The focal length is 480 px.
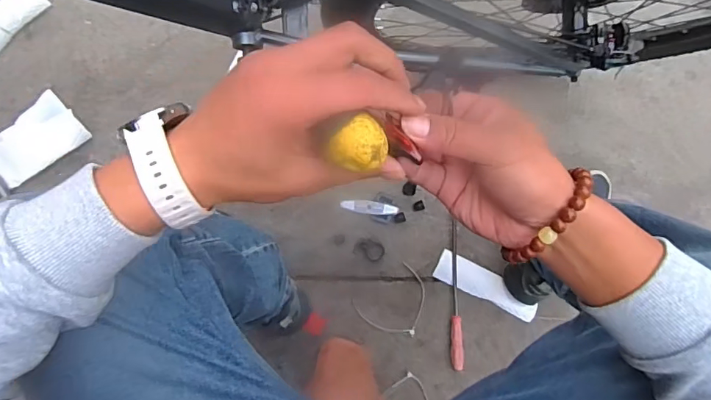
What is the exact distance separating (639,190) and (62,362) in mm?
990

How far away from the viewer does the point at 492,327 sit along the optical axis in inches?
35.43

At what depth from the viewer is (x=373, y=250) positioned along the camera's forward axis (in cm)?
90.4

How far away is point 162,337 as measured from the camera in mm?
415

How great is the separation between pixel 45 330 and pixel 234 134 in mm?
176

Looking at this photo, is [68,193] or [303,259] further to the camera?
[303,259]

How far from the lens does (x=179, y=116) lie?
0.30 metres

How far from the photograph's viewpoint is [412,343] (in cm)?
89.9

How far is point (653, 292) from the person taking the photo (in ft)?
1.00

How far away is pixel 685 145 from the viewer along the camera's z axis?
38.38 inches

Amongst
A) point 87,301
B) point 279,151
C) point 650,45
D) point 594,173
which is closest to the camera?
point 279,151

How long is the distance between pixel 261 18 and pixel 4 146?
0.59 metres

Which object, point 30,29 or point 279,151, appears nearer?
point 279,151

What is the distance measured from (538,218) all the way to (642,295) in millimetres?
88

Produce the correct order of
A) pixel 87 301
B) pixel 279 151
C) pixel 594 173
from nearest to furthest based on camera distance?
pixel 279 151, pixel 87 301, pixel 594 173

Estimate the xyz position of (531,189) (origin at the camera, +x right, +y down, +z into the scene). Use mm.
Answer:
(110, -7, 294)

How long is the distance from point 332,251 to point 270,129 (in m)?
0.65

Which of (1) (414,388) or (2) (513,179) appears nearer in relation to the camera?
(2) (513,179)

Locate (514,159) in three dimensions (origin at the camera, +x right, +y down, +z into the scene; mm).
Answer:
(98, -25, 292)

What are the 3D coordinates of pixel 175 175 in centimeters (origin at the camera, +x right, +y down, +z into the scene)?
(-10.4, -1.4, 28.0)

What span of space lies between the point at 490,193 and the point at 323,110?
0.12 meters

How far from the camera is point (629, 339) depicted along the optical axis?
0.33 metres

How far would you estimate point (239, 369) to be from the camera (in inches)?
17.89
